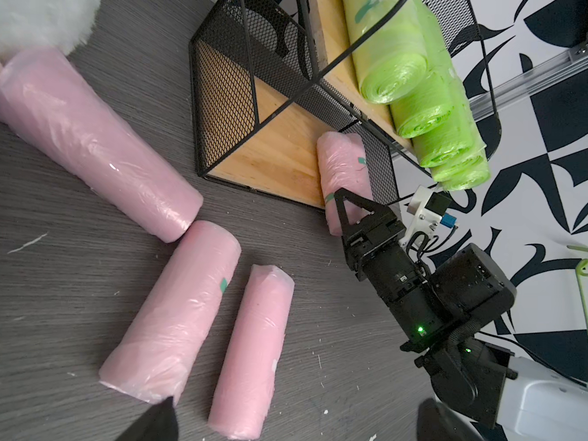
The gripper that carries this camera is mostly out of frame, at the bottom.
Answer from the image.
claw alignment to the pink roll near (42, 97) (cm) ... left: 15.0, then up: 8.7
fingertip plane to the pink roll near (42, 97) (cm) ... 13.5
